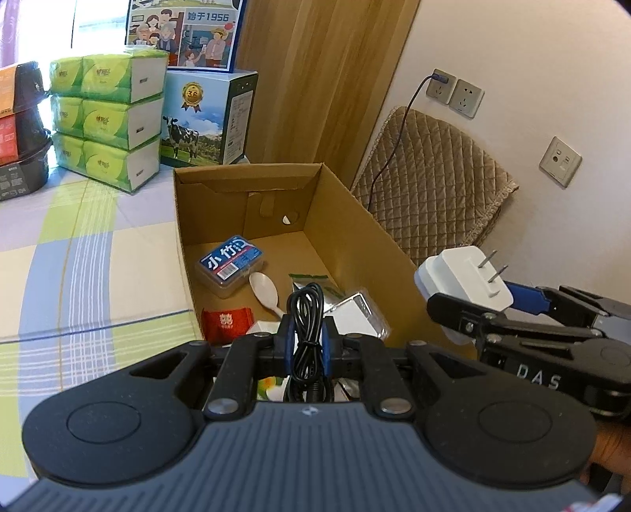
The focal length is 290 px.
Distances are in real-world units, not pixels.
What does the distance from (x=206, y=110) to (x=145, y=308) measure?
1.157 ft

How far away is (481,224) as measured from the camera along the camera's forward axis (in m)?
0.593

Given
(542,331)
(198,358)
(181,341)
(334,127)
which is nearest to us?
(198,358)

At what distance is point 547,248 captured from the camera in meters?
0.521

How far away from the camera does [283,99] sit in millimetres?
683

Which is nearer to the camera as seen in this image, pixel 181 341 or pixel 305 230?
pixel 181 341

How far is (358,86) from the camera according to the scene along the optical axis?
0.759 m

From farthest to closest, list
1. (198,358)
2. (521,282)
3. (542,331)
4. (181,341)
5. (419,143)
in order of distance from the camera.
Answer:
(419,143), (521,282), (181,341), (542,331), (198,358)

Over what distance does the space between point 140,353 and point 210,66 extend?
19.17 inches

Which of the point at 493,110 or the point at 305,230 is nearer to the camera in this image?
the point at 305,230

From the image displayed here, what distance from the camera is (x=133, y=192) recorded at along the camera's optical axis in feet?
1.523

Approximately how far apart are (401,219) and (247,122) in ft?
1.586

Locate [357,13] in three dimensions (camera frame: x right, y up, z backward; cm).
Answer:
(12.7, 61.8, -57.6)

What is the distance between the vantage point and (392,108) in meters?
0.770

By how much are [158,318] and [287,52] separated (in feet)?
2.074

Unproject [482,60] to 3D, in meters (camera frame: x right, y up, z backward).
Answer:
(0.441, 0.484, -0.534)

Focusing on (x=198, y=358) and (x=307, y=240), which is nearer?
(x=198, y=358)

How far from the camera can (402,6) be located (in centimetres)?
59.8

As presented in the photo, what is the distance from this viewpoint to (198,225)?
15.45 inches

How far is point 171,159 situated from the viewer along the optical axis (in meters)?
0.539

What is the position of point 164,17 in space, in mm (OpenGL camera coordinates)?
(-259, 418, -354)

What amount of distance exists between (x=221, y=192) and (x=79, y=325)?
0.255 m

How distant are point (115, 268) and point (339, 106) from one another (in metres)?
0.718
